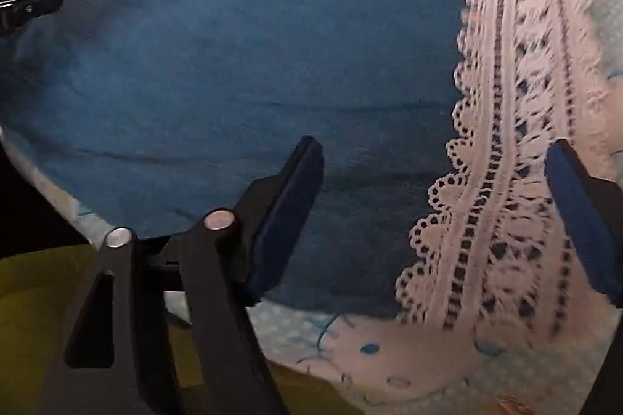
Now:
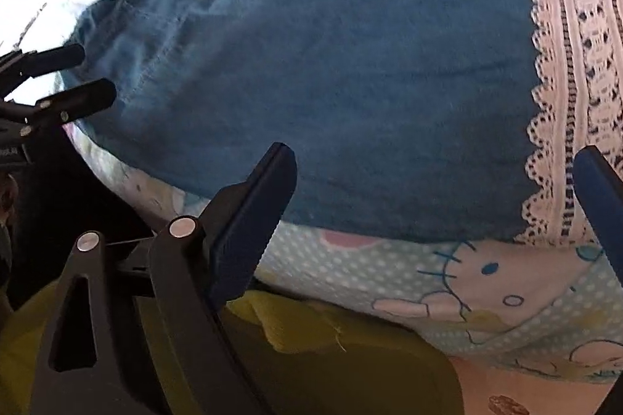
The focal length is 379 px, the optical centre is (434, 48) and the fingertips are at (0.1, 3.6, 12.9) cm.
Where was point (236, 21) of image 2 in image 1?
[140, 12]
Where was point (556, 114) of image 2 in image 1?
[471, 178]
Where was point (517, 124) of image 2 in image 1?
[418, 182]
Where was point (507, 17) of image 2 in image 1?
[427, 42]
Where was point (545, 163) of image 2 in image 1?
[436, 231]
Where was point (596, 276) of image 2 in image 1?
[495, 374]
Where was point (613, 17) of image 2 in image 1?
[560, 55]
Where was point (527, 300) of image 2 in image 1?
[414, 383]
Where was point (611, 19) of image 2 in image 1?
[557, 57]
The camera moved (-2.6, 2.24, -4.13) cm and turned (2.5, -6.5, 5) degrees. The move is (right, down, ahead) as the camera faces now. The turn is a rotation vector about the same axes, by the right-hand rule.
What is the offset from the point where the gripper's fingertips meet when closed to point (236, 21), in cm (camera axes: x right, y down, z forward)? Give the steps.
In image 1: (140, 12)
Lens distortion: too large to triangulate
Depth ≈ 27.4 cm
Right of the camera ≈ -15.8 cm
Down from the camera ≈ -2.1 cm
Offset = (right, down, depth) − fingertips = (-15.8, -2.1, 27.4) − (0.1, 3.6, 12.9) = (-15.9, -5.7, 14.5) cm
Between the fingers? no
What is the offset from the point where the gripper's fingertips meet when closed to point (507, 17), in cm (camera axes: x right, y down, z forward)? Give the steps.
In image 1: (427, 42)
Lens distortion: small
With the camera's turn undone = (427, 42) rotated by (-2.5, 6.5, -5) degrees = (470, 57)
Disparity in y = 57 − 17 = 40 px
Pixels from centre = 57 − 48 = 9 px
Depth = (focal length × move down − pixels from centre × move ahead) / disparity = (379 × 2.24 − 9 × (-4.13)) / 40 = (848.96 − (-37.17)) / 40 = 886.13 / 40 = 22.2 cm
Right of the camera = (x − centre x) × depth / focal length = (507 − 434) × 22.2 / 379 = 4.3 cm
Down from the camera = (y − centre y) × depth / focal length = (17 − 48) × 22.2 / 379 = -1.8 cm
Offset = (right, down, depth) − fingertips = (4.3, -1.8, 22.2) − (0.1, 3.6, 12.9) = (4.2, -5.4, 9.3) cm
Between the fingers? no
